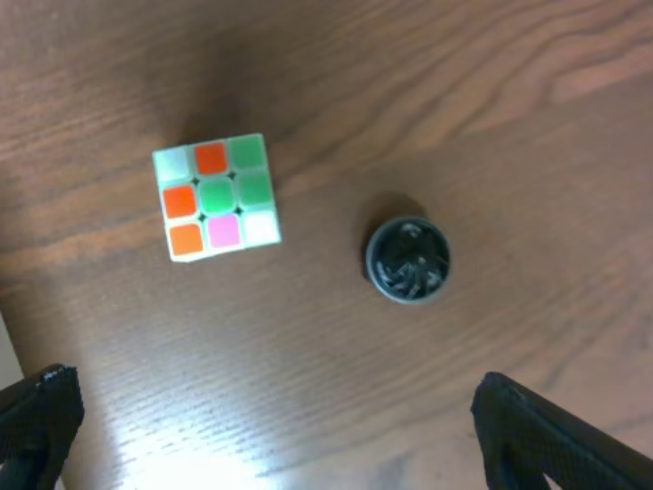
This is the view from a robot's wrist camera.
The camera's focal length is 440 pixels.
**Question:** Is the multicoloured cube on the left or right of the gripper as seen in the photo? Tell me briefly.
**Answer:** Left, judging by the image.

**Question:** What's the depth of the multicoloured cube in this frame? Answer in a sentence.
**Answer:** I'd say 0.220 m.

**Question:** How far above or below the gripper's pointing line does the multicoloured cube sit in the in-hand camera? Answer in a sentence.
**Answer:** Offset is 0.012 m up.

